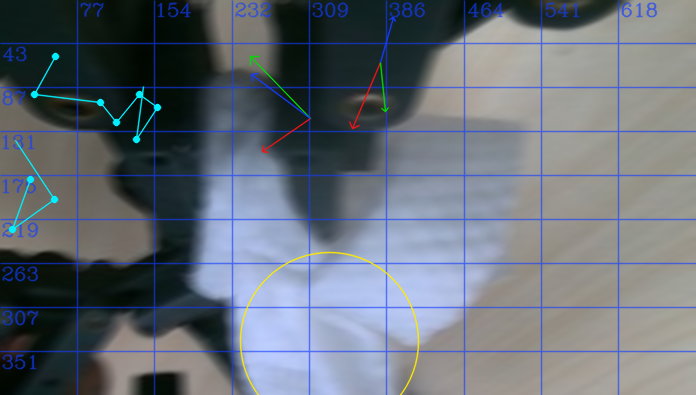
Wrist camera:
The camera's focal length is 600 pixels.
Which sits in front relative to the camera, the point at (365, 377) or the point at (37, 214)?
the point at (365, 377)
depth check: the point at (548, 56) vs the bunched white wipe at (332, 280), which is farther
the point at (548, 56)
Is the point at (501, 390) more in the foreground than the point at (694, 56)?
no
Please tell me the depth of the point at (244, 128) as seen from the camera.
~8.7 cm
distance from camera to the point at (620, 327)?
~26.2 cm
